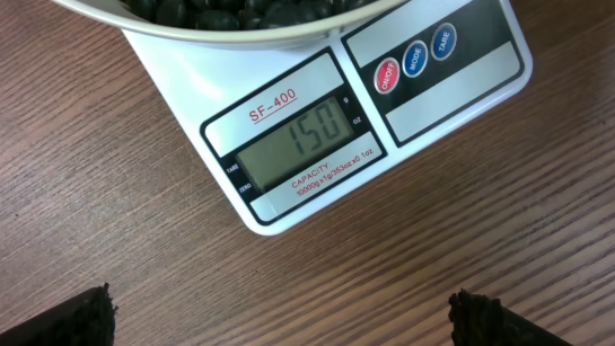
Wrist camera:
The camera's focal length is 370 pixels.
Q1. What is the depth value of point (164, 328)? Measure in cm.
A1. About 19 centimeters from the camera.

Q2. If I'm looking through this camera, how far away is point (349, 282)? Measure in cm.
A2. Looks like 19 centimeters.

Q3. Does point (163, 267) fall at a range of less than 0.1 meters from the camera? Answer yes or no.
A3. no

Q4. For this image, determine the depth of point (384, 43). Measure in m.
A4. I'd say 0.16 meters.

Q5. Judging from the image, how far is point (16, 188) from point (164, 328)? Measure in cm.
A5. About 10 centimeters, straight-line.

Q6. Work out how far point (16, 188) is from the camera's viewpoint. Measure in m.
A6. The depth is 0.18 meters.

